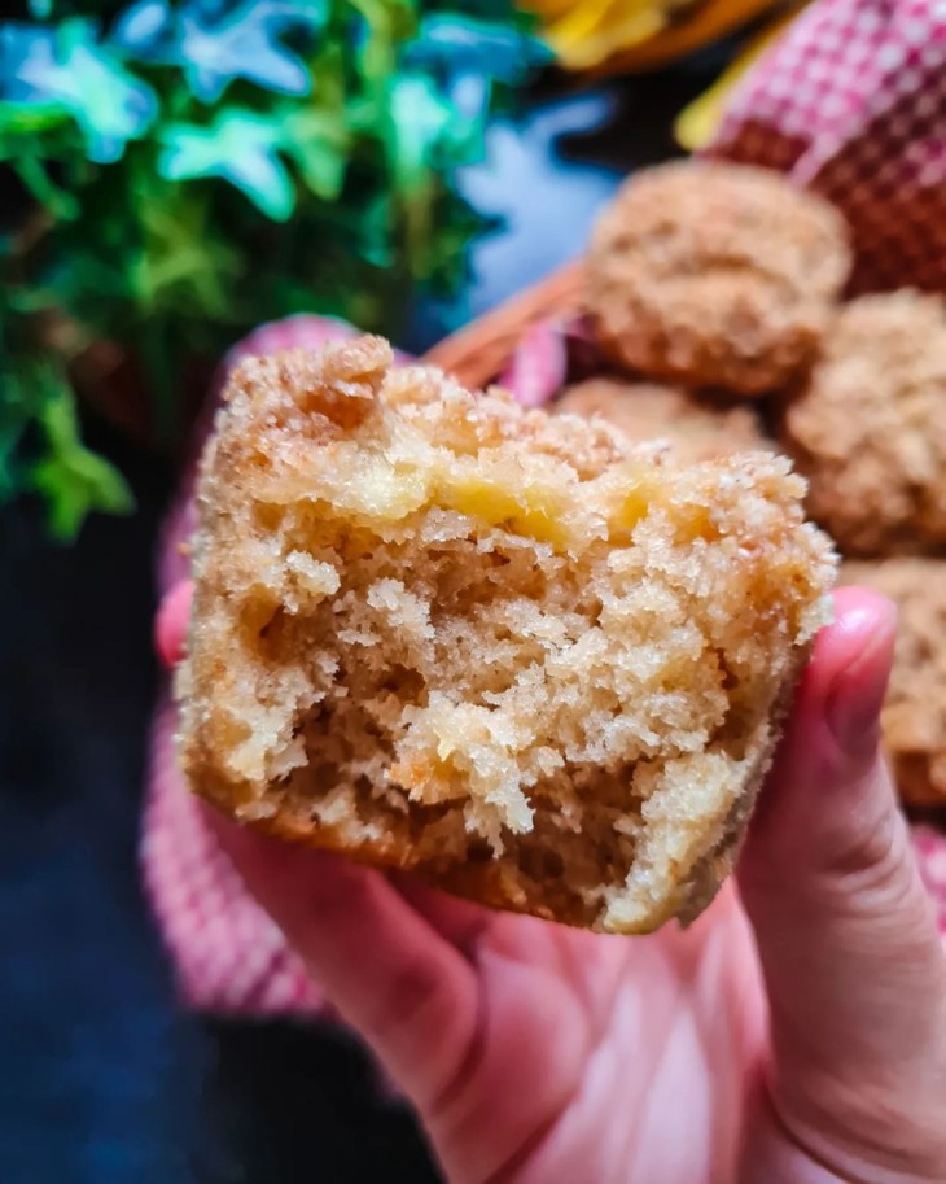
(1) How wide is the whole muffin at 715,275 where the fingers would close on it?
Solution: 0.062 m
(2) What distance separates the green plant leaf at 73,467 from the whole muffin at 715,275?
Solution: 0.162 m
